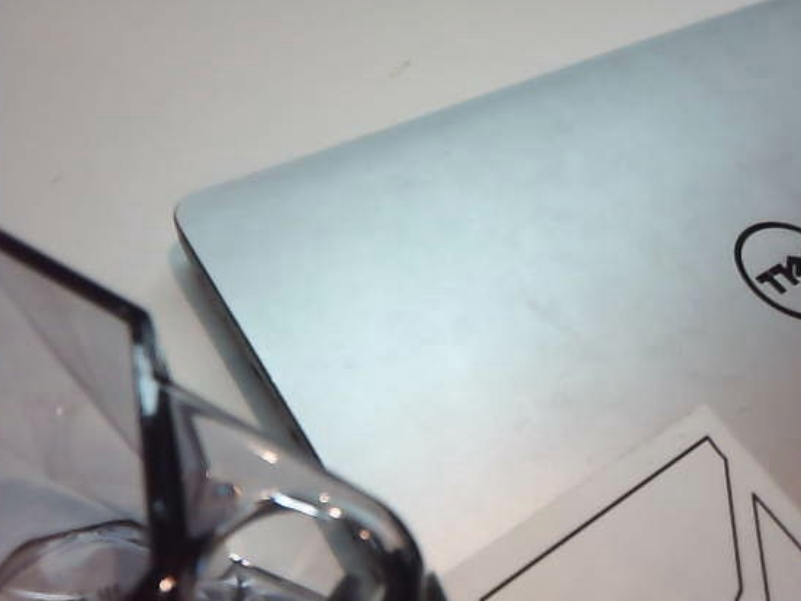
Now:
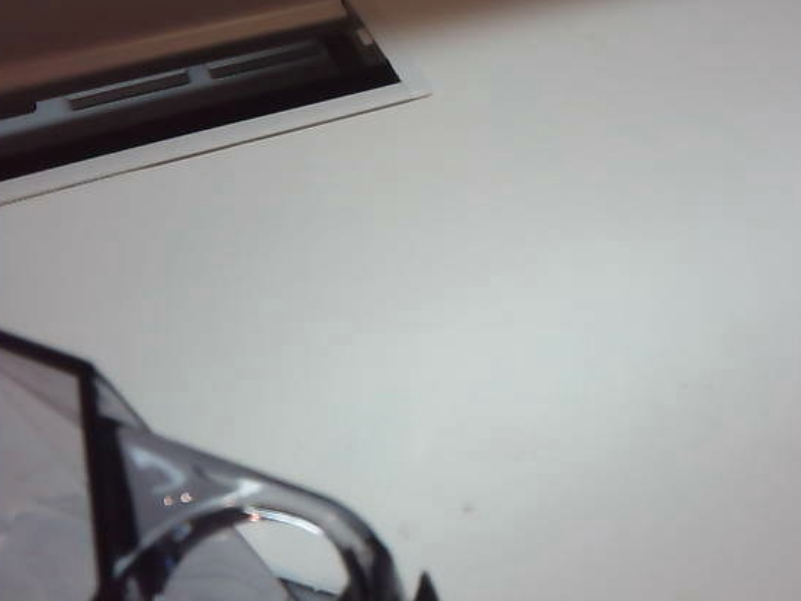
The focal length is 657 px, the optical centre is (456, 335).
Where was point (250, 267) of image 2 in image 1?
out of view
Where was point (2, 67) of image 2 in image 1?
out of view
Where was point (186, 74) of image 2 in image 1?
out of view
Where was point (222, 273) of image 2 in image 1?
out of view
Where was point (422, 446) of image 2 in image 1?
out of view
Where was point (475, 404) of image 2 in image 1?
out of view
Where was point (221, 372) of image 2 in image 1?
out of view
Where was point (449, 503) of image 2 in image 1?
out of view
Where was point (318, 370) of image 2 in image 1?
out of view
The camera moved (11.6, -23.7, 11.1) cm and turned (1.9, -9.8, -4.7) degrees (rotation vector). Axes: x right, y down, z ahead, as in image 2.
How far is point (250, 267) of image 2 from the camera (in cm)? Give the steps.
In image 1: out of view, so can't triangulate
Depth by eye ≈ 27.7 cm
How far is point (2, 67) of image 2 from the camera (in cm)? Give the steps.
In image 1: out of view, so can't triangulate
Depth by eye ≈ 34.3 cm
